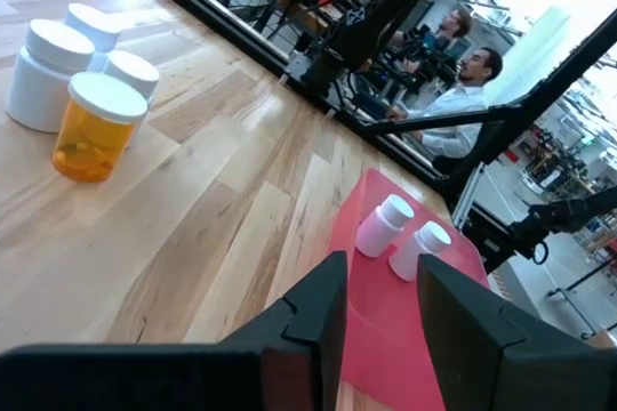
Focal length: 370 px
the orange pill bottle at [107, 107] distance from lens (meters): 0.239
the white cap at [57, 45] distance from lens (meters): 0.245
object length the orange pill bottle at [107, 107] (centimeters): 7.8
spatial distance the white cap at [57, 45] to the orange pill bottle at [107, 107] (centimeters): 5.8
